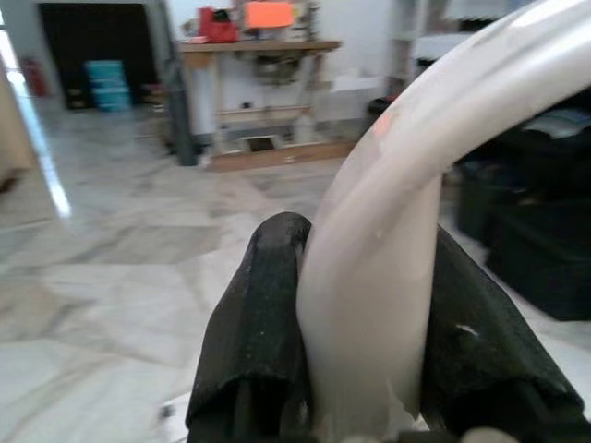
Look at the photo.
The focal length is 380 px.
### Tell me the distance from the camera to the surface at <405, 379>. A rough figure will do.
0.06 metres, roughly.

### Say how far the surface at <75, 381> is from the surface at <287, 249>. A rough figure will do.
Estimated: 1.13 metres.

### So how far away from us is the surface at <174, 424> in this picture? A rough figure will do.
Its depth is about 0.85 metres.

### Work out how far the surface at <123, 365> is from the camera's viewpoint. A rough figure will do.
Roughly 1.00 metres.

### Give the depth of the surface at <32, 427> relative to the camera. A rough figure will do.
0.87 metres, roughly.

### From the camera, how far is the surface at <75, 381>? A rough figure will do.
0.96 metres, roughly.

